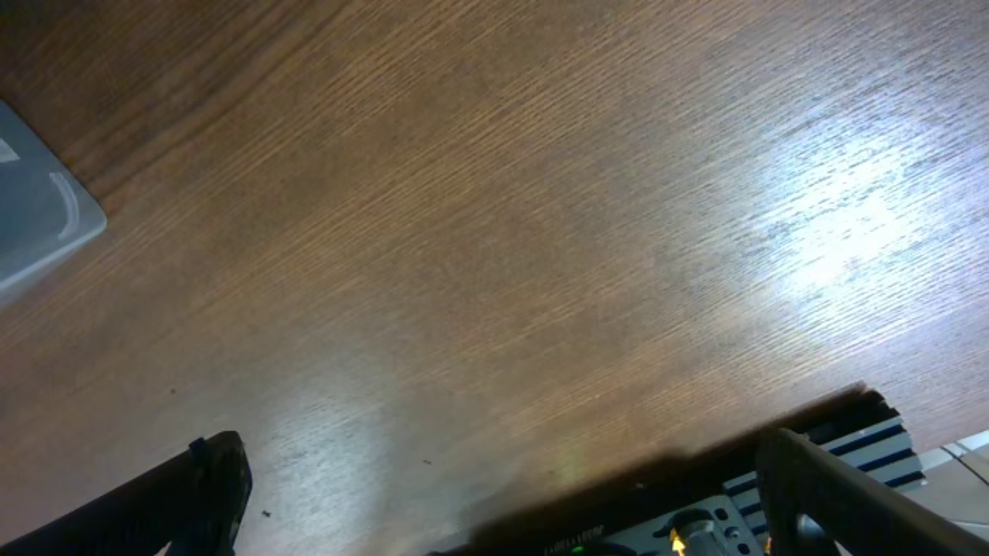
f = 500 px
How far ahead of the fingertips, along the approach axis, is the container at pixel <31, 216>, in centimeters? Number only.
16.9
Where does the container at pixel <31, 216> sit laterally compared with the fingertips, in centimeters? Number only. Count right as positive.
-23.5
